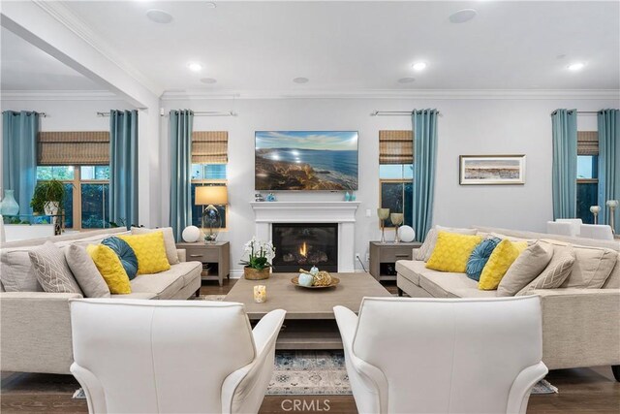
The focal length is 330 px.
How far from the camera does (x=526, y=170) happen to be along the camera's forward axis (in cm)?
503

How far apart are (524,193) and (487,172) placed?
2.13 ft

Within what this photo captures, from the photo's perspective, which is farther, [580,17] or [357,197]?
[357,197]

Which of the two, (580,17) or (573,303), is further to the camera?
(580,17)

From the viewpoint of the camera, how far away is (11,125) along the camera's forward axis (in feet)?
16.2

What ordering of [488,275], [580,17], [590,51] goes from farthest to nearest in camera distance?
1. [590,51]
2. [580,17]
3. [488,275]

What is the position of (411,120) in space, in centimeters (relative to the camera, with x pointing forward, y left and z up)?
(503, -156, 133)

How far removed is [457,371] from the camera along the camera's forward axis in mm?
1081

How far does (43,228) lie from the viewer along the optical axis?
339 centimetres

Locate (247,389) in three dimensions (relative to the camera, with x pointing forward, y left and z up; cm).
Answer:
(112, 21, -63)

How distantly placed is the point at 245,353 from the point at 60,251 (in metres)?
1.91

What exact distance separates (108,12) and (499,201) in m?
5.44

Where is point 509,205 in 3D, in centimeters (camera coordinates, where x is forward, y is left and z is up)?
(504, -308, 3)

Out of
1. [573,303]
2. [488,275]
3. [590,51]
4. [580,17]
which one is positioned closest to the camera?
[573,303]

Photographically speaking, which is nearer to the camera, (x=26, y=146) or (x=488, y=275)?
(x=488, y=275)

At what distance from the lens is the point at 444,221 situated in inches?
199

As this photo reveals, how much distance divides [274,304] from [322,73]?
3.17 meters

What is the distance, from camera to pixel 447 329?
1052 mm

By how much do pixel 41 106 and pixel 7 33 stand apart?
215cm

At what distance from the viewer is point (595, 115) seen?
5055mm

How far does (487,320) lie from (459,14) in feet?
9.58

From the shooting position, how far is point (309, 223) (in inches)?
193

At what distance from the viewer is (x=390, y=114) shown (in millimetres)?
5023
